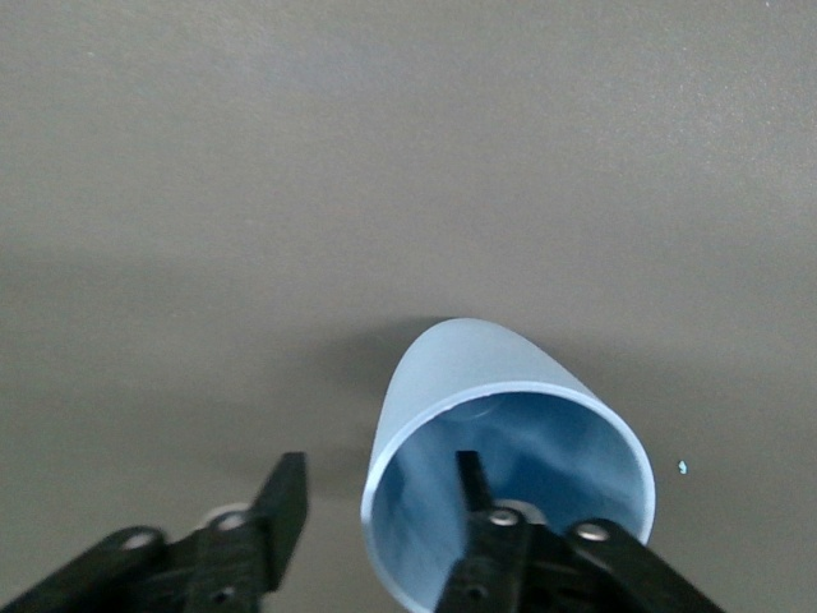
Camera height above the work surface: 8 inches
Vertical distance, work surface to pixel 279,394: 0 inches
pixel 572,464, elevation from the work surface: 3 inches
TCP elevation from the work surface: 3 inches
